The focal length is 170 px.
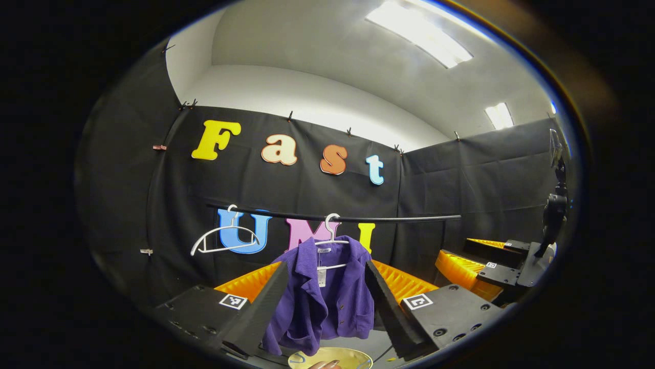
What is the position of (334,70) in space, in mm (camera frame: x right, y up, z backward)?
(114, 1846, -1756)

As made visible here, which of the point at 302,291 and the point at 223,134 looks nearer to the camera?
the point at 302,291

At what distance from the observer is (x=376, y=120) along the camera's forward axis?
1.842m

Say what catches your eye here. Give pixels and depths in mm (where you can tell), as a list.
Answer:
- black rail [358, 219]: 442 mm
- empty white hanger [222, 238]
- purple cardigan [322, 292]
- hamper [332, 357]

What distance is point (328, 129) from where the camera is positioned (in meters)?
1.203

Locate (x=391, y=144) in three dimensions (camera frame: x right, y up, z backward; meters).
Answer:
(0.641, 0.476, -1.478)

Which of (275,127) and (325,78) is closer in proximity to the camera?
(275,127)

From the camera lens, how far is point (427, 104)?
1.908m

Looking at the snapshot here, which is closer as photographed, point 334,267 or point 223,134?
point 334,267

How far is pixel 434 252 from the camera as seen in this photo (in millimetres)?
859

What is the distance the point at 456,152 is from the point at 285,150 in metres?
1.313

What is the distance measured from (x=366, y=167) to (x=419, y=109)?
194.7cm

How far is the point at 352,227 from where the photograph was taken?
1057 mm

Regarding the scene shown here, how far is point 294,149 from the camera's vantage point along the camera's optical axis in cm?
103.6

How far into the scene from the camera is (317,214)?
0.975 m

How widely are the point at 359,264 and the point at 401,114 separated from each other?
2.441 metres

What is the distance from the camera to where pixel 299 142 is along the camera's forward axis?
1.068 metres

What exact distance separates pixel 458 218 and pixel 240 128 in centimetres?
124.4
